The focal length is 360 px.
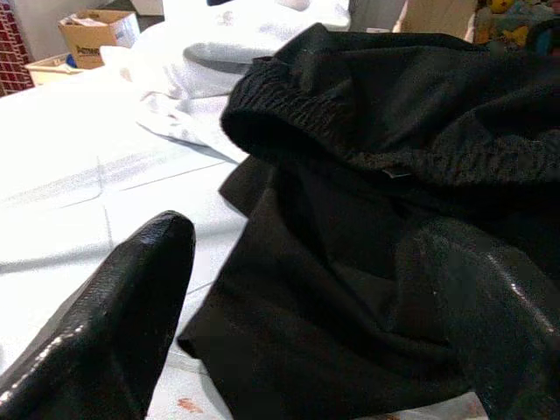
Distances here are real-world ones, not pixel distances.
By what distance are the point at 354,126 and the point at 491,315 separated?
0.087 metres

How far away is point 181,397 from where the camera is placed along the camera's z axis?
0.126 m

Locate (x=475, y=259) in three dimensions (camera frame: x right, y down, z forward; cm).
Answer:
(4.1, 1.1, 7.5)

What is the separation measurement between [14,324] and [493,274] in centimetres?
18.7

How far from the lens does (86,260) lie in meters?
0.191

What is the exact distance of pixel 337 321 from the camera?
0.438 ft

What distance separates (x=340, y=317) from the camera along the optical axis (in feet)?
0.438

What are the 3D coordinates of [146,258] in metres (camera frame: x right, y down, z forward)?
(-0.027, 0.011, 0.071)

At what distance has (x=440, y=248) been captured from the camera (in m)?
0.087

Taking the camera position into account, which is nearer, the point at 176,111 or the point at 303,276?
the point at 303,276

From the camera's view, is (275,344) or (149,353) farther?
(275,344)

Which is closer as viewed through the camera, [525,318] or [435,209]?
[525,318]

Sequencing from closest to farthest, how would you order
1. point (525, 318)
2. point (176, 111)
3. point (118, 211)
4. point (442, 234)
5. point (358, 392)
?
point (525, 318) < point (442, 234) < point (358, 392) < point (118, 211) < point (176, 111)

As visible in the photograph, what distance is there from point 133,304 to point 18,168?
0.271m

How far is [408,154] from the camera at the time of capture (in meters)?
0.124

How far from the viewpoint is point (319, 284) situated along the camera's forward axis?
0.451 feet

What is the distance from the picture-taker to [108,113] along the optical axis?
1.212 feet

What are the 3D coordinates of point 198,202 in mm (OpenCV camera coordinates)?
(-56, -2, 240)

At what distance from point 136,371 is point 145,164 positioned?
0.784ft

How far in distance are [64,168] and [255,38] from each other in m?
0.184

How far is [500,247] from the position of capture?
0.074 metres

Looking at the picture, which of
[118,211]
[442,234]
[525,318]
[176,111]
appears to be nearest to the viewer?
[525,318]

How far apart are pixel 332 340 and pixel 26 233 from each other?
188 millimetres
